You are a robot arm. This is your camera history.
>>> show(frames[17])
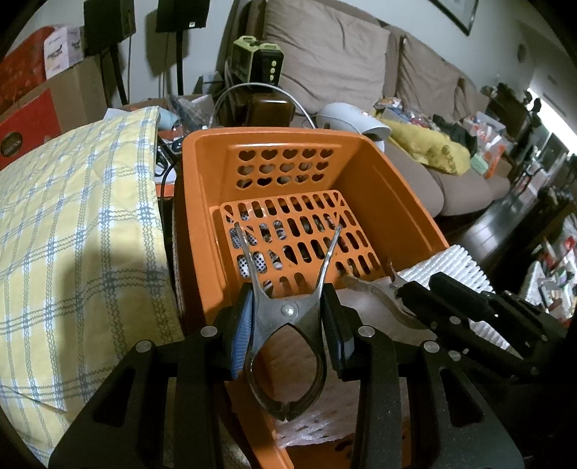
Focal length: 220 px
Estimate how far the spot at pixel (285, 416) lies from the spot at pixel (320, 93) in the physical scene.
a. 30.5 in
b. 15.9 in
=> a
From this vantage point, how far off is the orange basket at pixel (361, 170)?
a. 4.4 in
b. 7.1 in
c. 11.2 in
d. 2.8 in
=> c
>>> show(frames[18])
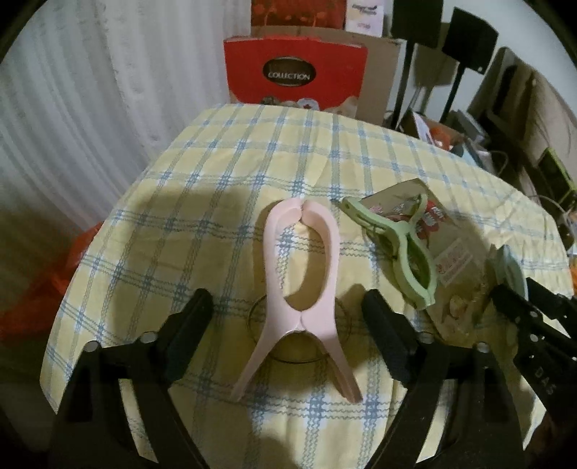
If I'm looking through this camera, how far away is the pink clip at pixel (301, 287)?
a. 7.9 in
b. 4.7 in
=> b
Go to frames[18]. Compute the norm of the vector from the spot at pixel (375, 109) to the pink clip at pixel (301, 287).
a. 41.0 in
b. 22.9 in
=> b
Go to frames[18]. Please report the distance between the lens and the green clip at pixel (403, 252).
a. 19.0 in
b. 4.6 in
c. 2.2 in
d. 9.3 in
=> b
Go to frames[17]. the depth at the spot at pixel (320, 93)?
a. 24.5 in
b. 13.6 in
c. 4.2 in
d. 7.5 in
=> a
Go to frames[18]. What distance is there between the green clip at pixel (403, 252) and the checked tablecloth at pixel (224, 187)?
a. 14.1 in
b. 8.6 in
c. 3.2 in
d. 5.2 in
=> d
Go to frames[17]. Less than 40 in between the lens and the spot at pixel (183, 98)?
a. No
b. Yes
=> b
